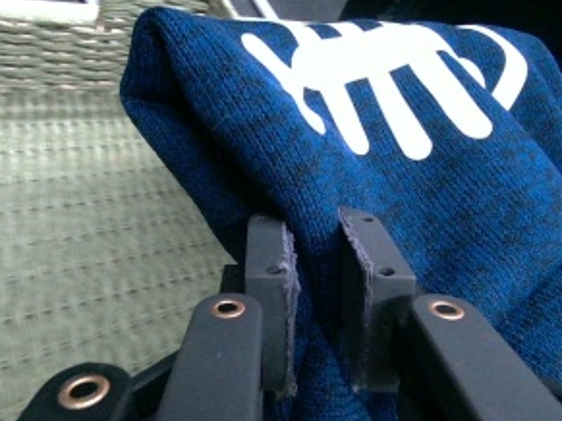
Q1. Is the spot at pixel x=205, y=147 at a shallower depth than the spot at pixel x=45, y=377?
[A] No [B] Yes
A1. [B] Yes

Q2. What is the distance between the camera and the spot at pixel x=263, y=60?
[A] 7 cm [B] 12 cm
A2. [B] 12 cm

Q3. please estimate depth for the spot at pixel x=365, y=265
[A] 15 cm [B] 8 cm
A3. [B] 8 cm

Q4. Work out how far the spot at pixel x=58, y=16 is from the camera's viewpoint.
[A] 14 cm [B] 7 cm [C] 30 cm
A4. [C] 30 cm

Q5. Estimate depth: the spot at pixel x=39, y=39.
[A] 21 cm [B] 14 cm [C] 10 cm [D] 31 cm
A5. [D] 31 cm

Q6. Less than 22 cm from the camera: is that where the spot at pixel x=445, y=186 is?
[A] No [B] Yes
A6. [B] Yes

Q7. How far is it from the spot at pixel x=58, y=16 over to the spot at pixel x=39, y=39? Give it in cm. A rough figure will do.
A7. 2 cm

